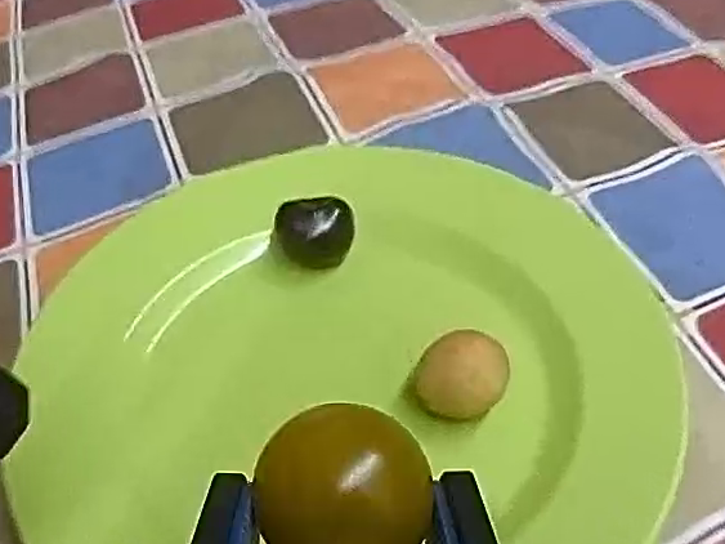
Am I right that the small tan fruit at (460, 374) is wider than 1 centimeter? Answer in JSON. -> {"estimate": true}
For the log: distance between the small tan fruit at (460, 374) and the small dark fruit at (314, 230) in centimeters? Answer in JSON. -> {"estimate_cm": 8.2}
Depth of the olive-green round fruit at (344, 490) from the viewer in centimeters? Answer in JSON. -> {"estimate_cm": 11.1}
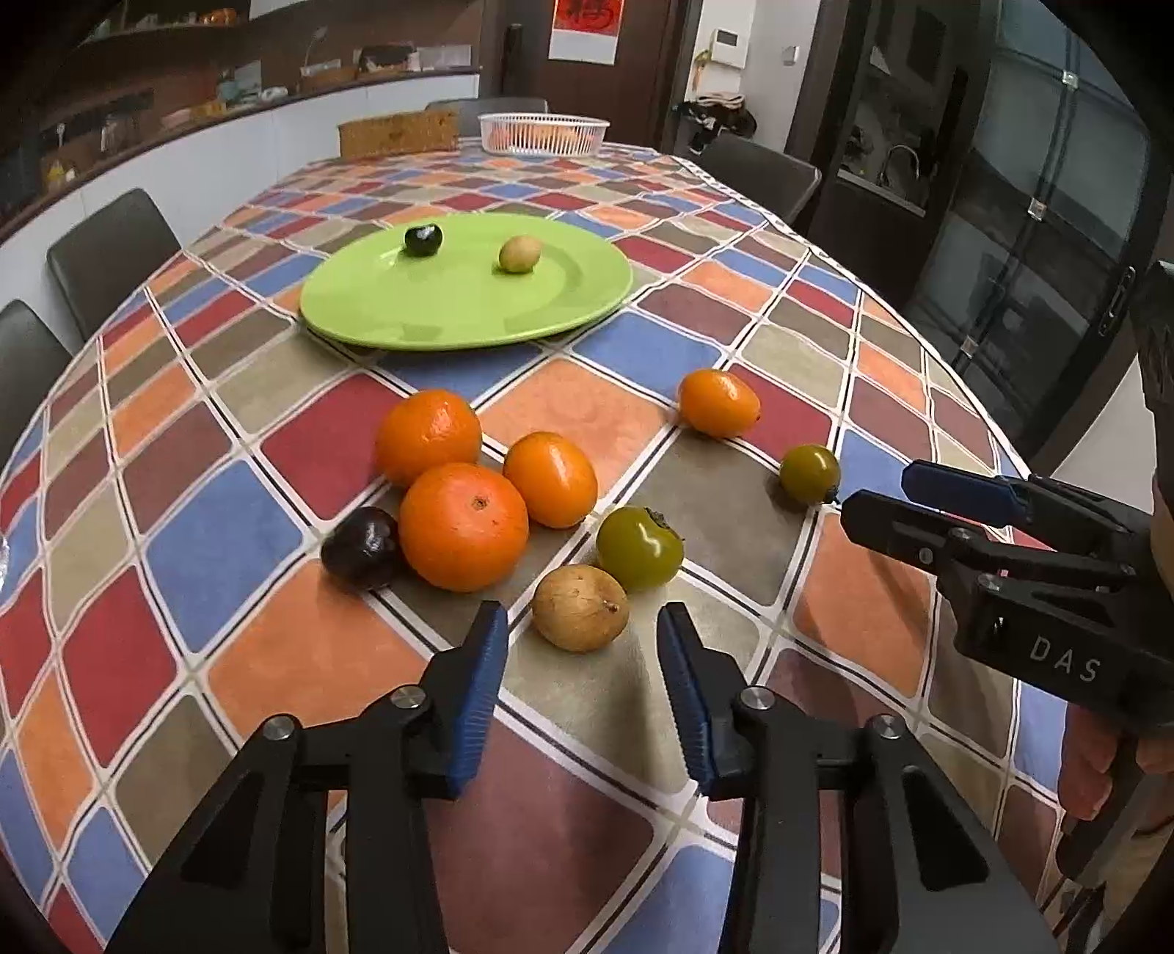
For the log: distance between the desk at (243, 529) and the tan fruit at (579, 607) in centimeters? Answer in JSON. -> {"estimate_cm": 13.8}
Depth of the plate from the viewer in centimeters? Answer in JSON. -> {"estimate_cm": 24.1}
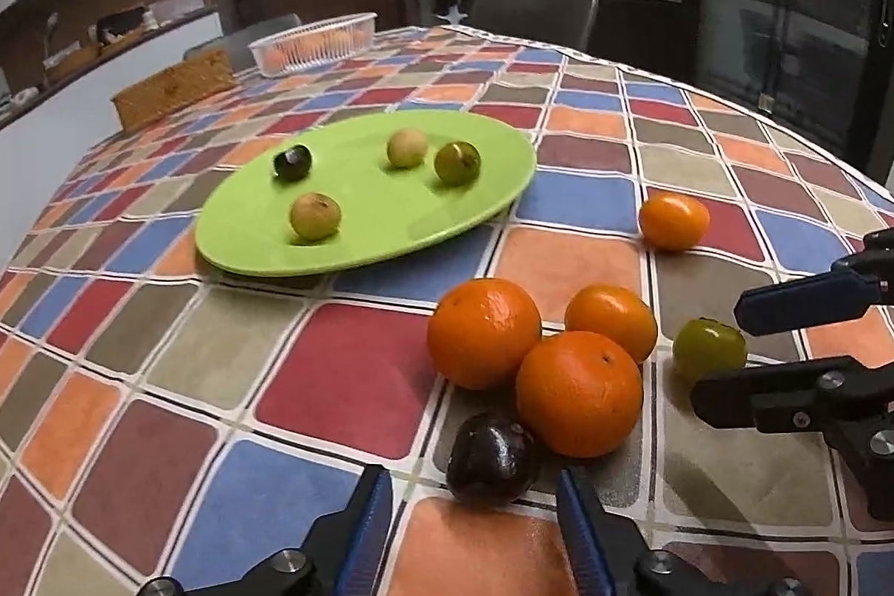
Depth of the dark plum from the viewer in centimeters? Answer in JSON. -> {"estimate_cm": 12.5}
